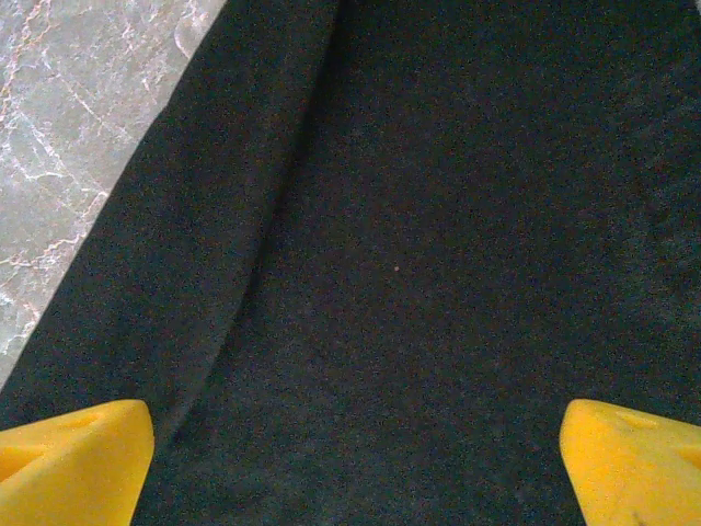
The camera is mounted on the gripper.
Q1. Find a black shirt. Give the pixel, then the depth in meters. (Use n/a if it's out of view.)
A1. [438, 219], 0.128 m

Q2. 0.3 m: is the spot at pixel [56, 392] farther than that from the camera?
A2. No.

